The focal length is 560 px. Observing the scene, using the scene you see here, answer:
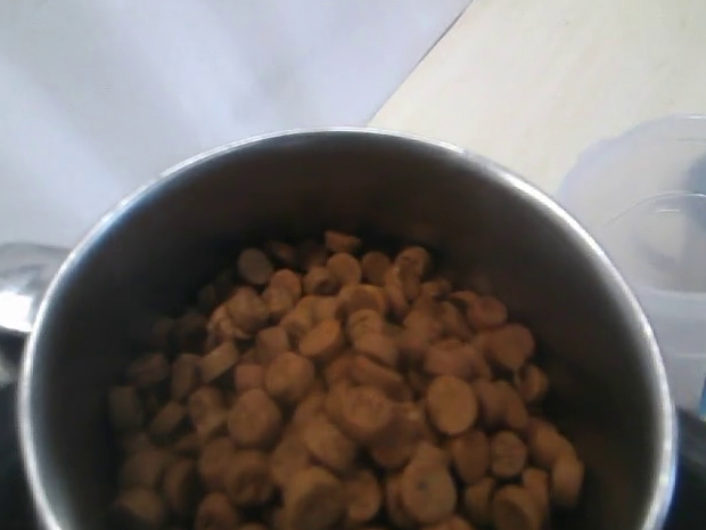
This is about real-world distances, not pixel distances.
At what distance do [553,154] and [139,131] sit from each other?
320mm

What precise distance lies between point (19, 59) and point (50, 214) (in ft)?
0.323

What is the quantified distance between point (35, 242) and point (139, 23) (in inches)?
6.48

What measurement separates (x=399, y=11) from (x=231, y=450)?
23.35 inches

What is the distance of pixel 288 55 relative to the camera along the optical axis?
1.620ft

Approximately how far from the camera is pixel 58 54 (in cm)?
34.9

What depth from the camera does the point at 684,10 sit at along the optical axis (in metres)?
0.491

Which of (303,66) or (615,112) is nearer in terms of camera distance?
(615,112)

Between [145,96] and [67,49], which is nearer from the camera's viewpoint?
[67,49]

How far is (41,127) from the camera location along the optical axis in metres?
0.354

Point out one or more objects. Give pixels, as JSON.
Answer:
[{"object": "kibble", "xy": [349, 402]}]

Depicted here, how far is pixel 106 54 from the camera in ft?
1.218

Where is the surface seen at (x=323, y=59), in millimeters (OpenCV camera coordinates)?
(-28, -197, 531)

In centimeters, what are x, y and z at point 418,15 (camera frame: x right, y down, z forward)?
(7.1, -27.2, 60.3)

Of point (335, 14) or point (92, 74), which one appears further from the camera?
point (335, 14)

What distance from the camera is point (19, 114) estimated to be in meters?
0.342

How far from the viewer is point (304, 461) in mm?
67

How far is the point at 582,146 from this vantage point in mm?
445
